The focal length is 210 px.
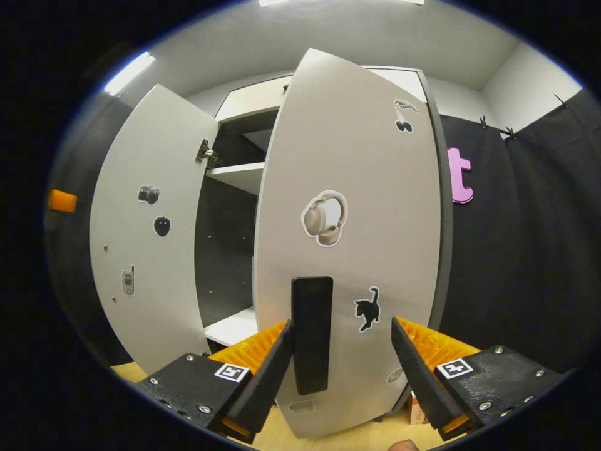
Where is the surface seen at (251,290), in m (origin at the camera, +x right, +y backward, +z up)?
(-0.187, -0.685, -0.267)

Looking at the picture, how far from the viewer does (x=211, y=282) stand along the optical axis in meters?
0.497

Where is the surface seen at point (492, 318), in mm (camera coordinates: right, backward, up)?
(785, -451, -460)

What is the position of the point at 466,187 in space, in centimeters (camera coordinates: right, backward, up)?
(66.7, -59.5, 18.9)

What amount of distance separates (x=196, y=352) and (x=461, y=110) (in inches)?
78.08

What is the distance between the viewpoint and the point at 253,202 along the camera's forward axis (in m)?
0.686

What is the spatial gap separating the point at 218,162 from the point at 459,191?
0.866 m

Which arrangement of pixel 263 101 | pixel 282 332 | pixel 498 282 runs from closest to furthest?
pixel 282 332 → pixel 263 101 → pixel 498 282

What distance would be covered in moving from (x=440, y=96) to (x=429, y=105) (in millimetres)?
1390

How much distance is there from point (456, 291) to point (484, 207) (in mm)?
420

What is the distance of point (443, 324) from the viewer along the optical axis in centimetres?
54.6

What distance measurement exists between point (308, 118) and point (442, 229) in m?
0.235

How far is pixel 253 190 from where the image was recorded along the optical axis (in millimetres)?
624

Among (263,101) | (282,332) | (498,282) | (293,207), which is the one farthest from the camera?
(498,282)

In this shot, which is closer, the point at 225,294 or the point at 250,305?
the point at 225,294

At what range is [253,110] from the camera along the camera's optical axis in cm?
40.5

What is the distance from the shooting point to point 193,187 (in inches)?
16.57

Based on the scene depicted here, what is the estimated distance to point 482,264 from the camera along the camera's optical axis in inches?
20.74

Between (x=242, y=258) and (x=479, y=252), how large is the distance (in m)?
0.897

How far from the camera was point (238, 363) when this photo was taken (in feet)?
0.268

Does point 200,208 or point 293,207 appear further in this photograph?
point 200,208

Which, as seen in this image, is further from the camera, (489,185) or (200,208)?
(489,185)

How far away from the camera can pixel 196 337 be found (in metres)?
0.385
